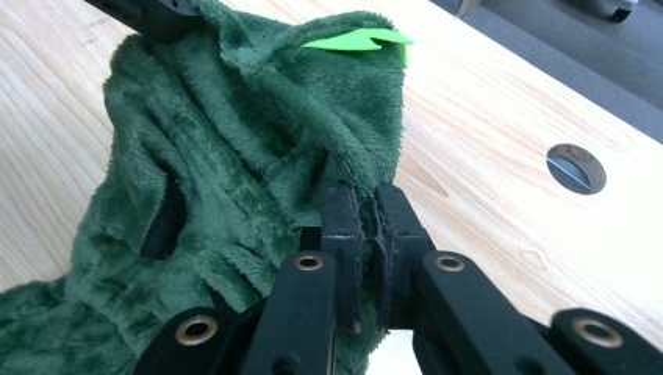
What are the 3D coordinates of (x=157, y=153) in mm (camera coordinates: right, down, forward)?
(-66, -13, 129)

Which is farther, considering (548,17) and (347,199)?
(548,17)

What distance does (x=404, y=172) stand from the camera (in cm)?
26.6

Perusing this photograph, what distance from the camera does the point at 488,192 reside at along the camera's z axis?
0.26 m

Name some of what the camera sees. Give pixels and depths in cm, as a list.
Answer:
- bright green felt spike [355, 38]: 9.9 cm

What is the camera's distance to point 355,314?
0.08 metres

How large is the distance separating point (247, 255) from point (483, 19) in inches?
55.39

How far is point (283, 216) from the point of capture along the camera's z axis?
0.12m

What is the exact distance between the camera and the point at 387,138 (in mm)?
103

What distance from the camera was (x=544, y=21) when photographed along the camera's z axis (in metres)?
1.25

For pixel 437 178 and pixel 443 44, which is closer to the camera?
pixel 437 178

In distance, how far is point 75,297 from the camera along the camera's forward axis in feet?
0.55

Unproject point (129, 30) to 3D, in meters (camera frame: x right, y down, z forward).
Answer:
(-0.191, -0.148, 0.318)

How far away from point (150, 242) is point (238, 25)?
88 millimetres

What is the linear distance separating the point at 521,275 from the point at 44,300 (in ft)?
0.93

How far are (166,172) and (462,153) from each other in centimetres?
22.7

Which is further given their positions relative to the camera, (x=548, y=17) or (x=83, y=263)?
(x=548, y=17)

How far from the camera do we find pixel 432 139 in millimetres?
283
